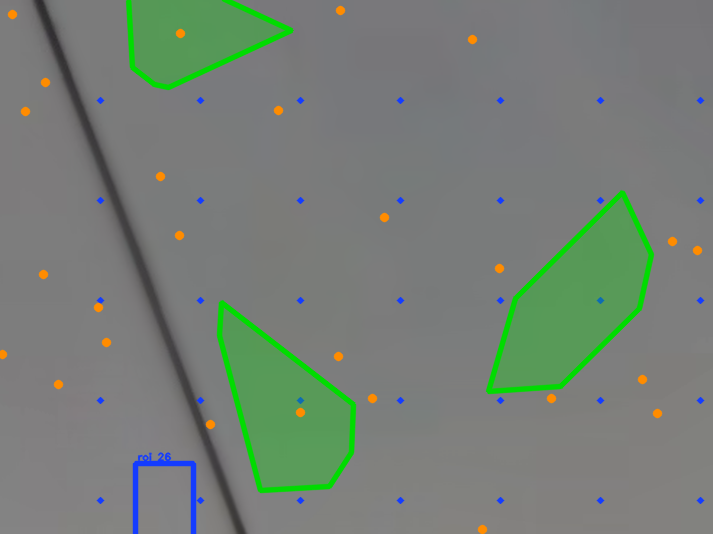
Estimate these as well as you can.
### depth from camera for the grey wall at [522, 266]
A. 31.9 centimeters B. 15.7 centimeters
A. 31.9 centimeters

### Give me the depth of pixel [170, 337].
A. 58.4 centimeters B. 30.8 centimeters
B. 30.8 centimeters

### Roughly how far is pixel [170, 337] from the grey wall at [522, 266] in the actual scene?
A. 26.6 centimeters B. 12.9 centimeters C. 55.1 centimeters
B. 12.9 centimeters

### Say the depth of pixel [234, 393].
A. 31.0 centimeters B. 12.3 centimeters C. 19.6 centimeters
A. 31.0 centimeters

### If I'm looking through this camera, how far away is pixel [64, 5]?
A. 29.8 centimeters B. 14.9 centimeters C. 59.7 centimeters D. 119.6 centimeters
A. 29.8 centimeters

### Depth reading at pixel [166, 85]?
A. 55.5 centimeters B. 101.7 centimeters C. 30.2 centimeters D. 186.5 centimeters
C. 30.2 centimeters

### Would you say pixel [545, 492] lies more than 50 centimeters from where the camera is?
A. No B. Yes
A. No

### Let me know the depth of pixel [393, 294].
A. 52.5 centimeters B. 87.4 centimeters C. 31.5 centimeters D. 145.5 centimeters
C. 31.5 centimeters

